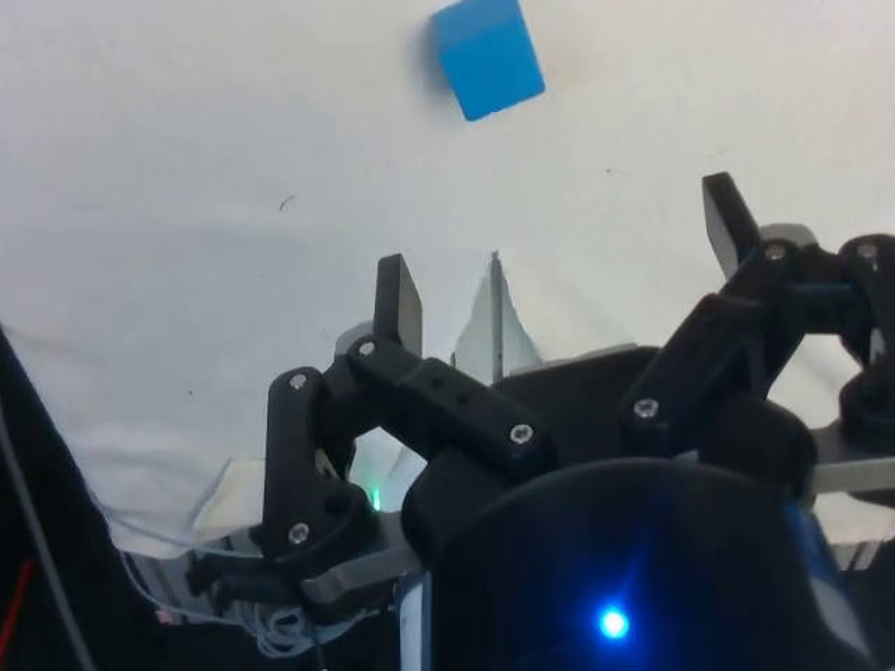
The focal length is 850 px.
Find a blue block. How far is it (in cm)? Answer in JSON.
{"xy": [485, 52], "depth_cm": 47.4}
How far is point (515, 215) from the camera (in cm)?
61.3
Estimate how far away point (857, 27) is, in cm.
53.2
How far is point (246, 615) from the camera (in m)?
0.931
